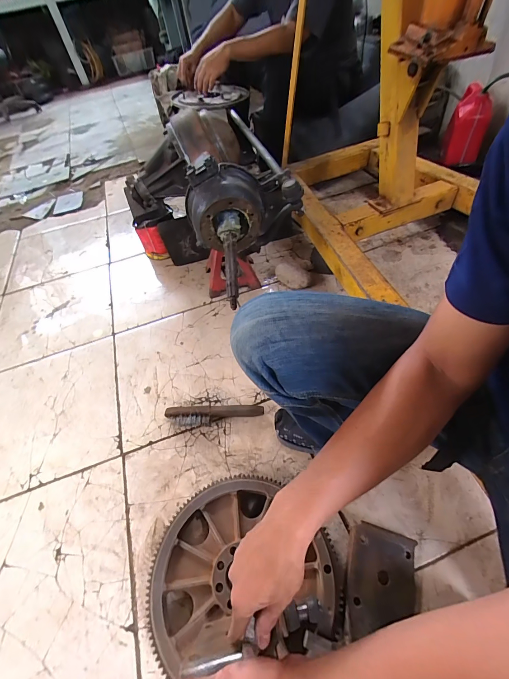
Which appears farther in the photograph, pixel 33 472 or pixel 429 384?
pixel 33 472

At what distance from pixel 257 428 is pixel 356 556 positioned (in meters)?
0.304

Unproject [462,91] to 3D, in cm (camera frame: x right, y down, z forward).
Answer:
(85.6, -102.2, 126.8)

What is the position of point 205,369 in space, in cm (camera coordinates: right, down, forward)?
(-13.3, 8.1, 84.4)

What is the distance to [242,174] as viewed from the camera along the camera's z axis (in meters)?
0.693

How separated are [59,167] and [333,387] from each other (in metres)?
2.162

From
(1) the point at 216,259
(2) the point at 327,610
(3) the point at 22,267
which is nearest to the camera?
(2) the point at 327,610

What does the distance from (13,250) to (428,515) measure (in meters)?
1.678

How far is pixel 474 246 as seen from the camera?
0.839 feet

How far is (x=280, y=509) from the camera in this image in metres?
0.305

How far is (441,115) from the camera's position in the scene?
1.253m

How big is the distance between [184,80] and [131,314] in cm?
94.7

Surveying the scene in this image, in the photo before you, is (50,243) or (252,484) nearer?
(252,484)

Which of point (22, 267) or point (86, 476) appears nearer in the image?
point (86, 476)

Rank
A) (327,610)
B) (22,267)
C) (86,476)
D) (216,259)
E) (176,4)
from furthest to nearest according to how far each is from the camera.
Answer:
(176,4), (22,267), (216,259), (86,476), (327,610)

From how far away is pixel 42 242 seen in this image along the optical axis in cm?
130.5

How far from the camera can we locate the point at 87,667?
49.9 cm

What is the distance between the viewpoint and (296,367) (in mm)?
334

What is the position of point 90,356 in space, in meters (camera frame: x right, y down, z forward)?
(-0.487, 0.049, 0.911)

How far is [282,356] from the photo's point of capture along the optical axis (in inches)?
12.97

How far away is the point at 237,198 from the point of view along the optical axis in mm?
661

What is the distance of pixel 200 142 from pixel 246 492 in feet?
2.849

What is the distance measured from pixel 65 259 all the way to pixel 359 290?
114.6cm
